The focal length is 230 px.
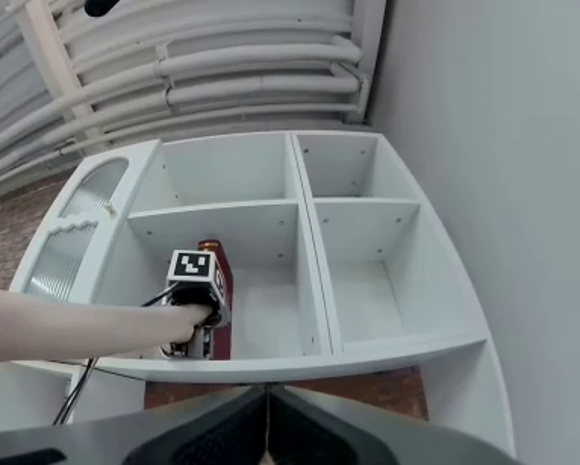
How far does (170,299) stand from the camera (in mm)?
318

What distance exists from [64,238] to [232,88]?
1.010 m

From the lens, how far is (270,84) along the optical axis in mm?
1070

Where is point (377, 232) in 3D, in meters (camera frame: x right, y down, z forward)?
(0.220, -0.004, 0.567)

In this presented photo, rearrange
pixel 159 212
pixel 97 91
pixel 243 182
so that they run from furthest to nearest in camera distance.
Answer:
1. pixel 97 91
2. pixel 243 182
3. pixel 159 212

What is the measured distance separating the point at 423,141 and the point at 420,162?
9.2 cm

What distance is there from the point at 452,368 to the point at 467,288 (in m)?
0.176

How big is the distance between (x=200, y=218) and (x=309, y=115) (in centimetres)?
118.0

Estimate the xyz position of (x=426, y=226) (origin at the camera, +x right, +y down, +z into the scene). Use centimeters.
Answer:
(30.1, -2.2, 48.2)

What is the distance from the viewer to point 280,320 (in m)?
0.545

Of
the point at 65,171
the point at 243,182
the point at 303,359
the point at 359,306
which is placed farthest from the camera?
the point at 65,171

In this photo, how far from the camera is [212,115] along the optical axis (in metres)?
1.171

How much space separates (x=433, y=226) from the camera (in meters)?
0.463

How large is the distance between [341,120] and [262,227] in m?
1.237

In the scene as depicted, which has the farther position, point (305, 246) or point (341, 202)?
point (341, 202)

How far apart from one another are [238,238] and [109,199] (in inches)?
13.18

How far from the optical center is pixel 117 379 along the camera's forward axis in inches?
12.06

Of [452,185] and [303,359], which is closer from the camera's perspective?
[303,359]

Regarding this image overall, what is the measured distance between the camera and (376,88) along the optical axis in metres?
1.289

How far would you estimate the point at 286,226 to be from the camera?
523 millimetres

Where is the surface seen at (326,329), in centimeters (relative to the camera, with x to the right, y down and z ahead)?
(5.5, 13.8, 30.9)

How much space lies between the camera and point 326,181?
2.617 feet

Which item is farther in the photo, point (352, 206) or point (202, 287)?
point (352, 206)
